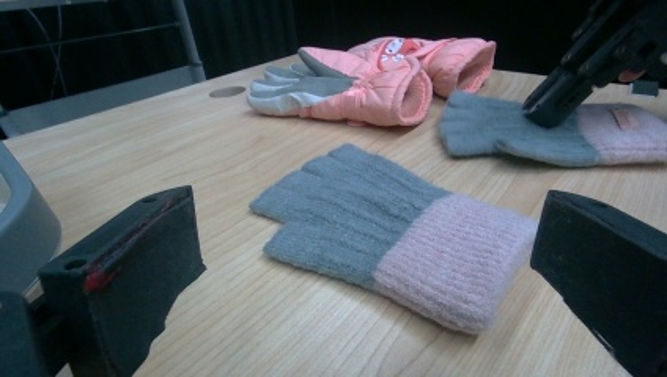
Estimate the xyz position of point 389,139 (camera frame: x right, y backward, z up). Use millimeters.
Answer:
(51, -300, 43)

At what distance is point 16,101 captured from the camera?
1.27 m

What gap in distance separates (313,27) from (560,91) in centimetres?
118.6

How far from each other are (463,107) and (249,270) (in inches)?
9.34

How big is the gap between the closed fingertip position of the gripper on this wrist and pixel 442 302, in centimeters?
5.8

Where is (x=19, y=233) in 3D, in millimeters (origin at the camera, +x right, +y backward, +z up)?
(-72, -78, -11)

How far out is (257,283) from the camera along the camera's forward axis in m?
0.17

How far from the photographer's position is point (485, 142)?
0.26 metres

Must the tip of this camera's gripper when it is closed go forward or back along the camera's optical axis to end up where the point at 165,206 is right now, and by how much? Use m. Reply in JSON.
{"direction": "back", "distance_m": 0.033}

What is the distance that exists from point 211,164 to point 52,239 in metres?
0.20

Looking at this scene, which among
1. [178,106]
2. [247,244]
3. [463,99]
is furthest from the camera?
[178,106]

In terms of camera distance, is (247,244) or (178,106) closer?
(247,244)

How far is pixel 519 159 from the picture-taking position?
0.25 m

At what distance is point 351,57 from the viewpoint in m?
0.37

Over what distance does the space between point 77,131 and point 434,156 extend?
1.277 feet

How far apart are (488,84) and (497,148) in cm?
18.8

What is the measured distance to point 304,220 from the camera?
0.20 m

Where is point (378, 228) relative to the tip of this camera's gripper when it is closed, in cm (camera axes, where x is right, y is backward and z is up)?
(1.4, -7.1, -1.5)

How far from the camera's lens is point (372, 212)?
0.20 meters

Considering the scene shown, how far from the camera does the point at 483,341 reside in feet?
0.45

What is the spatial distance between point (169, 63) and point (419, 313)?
174.6cm

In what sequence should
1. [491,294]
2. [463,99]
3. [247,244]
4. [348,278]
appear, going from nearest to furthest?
[491,294]
[348,278]
[247,244]
[463,99]

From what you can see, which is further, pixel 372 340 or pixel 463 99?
pixel 463 99

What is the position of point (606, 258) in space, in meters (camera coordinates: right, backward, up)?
(0.057, -0.070, -0.015)

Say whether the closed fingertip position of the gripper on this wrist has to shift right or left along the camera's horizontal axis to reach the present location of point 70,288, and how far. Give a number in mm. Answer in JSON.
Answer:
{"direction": "left", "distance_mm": 53}

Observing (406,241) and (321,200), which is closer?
(406,241)

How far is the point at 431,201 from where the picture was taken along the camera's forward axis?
0.19 meters
